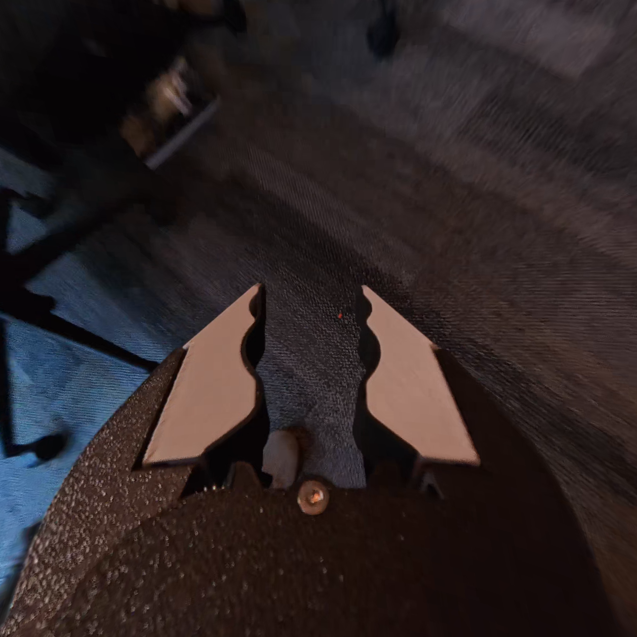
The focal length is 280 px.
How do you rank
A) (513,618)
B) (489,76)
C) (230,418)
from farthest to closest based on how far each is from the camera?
(489,76) > (230,418) > (513,618)

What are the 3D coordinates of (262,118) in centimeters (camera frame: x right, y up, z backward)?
(-13.6, 47.7, -66.4)

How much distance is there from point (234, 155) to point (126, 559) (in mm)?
777

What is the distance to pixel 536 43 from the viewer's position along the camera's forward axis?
556 mm

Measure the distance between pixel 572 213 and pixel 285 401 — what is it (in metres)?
0.64

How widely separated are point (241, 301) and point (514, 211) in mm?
608

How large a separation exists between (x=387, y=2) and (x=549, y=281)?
1.989ft

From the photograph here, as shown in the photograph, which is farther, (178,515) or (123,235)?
(123,235)

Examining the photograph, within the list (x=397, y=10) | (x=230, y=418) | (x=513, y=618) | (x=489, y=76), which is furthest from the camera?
(x=397, y=10)

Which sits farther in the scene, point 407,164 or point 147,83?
point 147,83

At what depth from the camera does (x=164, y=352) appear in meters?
0.65

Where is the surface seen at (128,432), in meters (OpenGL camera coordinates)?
(-0.046, -0.027, -0.066)

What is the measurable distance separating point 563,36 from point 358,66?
1.279ft

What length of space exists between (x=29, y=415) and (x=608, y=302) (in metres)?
1.28

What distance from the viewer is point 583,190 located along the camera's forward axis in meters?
0.51

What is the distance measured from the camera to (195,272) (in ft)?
2.14

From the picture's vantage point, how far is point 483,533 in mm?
48

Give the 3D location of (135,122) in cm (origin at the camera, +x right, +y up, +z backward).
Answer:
(-48.2, 51.3, -72.2)

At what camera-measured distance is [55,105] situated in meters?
0.64

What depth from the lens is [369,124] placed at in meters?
0.61

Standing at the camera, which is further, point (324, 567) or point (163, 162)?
point (163, 162)

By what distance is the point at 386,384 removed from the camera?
8.1cm

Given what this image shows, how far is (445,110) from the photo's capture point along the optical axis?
1.900 ft
